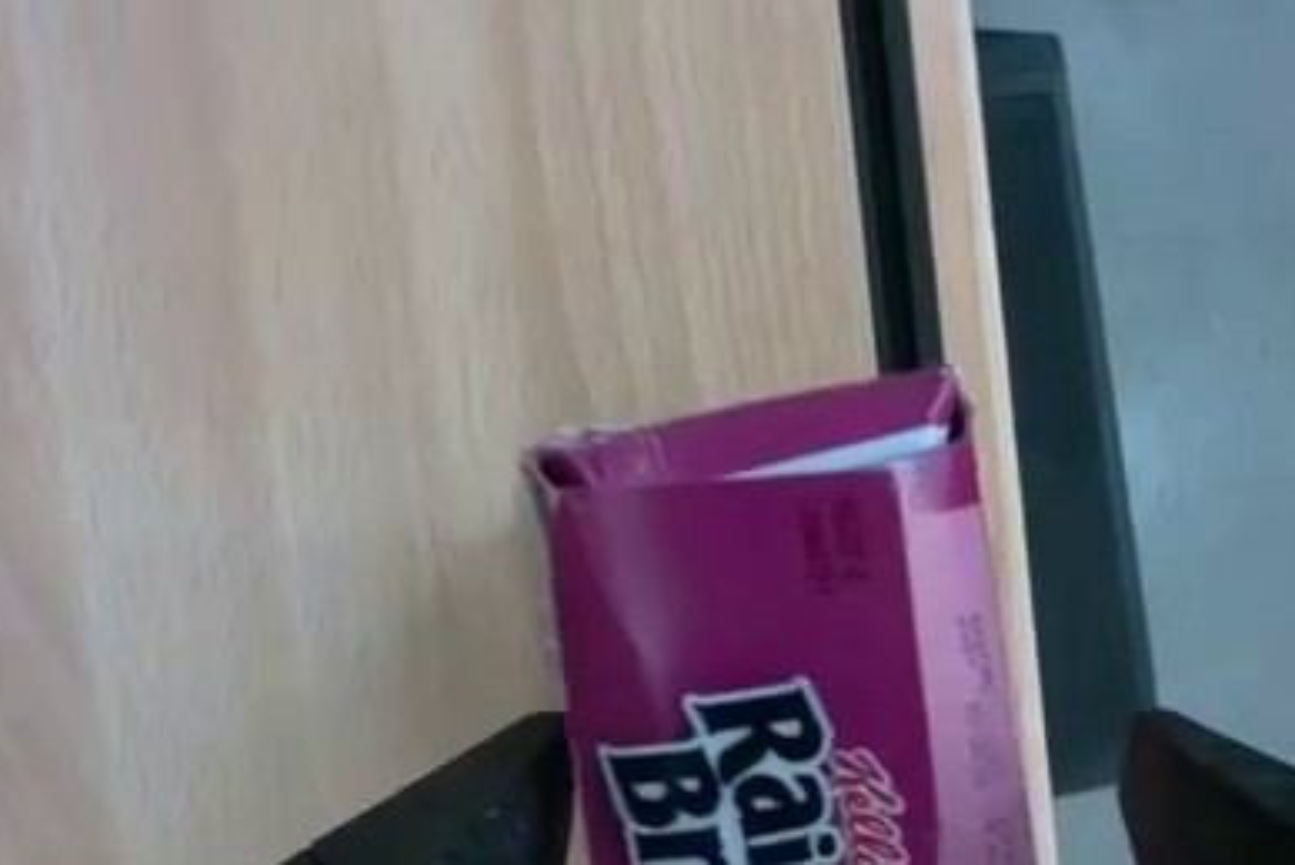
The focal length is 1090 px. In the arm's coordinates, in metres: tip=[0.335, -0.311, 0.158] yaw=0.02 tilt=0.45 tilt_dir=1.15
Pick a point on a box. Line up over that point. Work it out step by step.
Box: pixel (796, 823)
Where the gripper would land: (874, 770)
Offset right in the picture ≈ -0.013 m
Offset up in the picture ≈ -0.003 m
Picture right, in the arm's axes = (cos(yaw), sin(yaw)) = (cos(0.02), sin(0.02)) = (1.000, 0.020)
Picture up, in the arm's axes = (-sin(yaw), cos(yaw)) = (-0.020, 1.000)
Move = offset right · picture right + offset up · picture up = -0.013 · (1.000, 0.020) + (-0.003) · (-0.020, 1.000) = (-0.013, -0.003) m
Goal = tip + move = (0.335, -0.311) + (-0.013, -0.003) = (0.322, -0.314) m
Distance to move = √((-0.013)² + (-0.003)²) = 0.013 m
Lined up before the move (within 0.02 m)? 0.013 < 0.02, so yes
